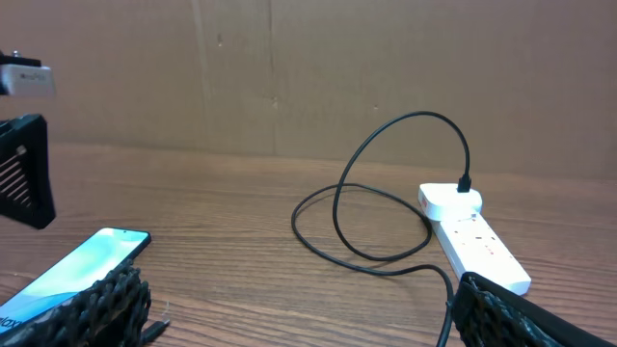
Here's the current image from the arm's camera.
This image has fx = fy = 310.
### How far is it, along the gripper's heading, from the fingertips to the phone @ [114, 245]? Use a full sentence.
The axial distance from the jaws to the phone @ [114, 245] is 0.236 m.

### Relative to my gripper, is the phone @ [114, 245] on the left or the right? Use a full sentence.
Compared with the jaws, the phone @ [114, 245] is off to the left.

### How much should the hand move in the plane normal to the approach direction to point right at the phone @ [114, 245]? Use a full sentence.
The alignment correction needed for the phone @ [114, 245] in the end effector's frame is 0.237 m left and 0.169 m down.

